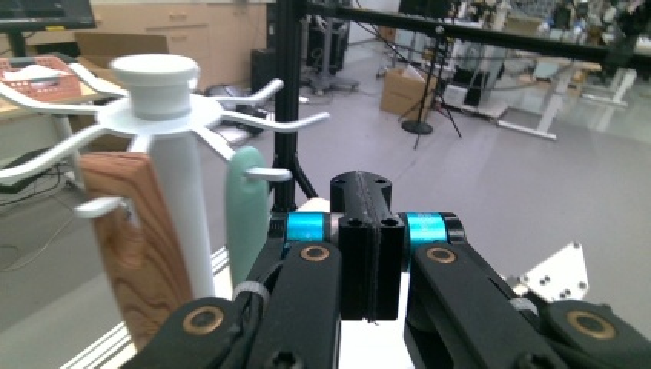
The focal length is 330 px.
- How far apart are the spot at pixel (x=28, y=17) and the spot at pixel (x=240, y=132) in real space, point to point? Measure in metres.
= 1.290
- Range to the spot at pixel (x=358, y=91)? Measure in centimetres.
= 363.2
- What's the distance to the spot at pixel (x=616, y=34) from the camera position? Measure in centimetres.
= 78.2
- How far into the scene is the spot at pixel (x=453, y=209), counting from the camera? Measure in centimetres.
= 189.1
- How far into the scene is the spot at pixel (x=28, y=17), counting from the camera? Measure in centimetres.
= 130.4
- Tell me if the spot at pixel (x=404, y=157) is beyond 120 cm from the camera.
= yes
